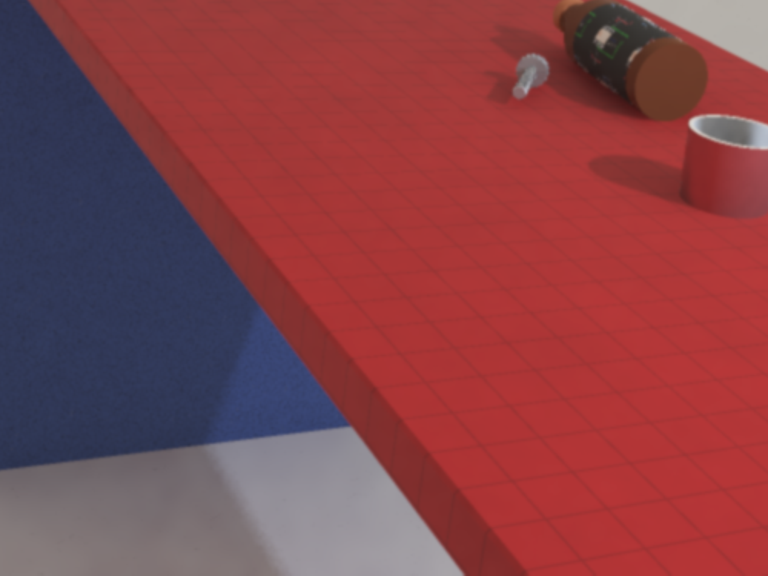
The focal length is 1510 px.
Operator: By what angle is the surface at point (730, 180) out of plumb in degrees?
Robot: ~3°
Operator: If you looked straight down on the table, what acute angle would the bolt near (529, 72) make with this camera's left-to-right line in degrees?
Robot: ~76°
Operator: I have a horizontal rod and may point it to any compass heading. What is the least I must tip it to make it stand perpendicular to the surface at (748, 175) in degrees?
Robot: ~3°
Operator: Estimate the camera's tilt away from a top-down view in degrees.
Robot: ~66°
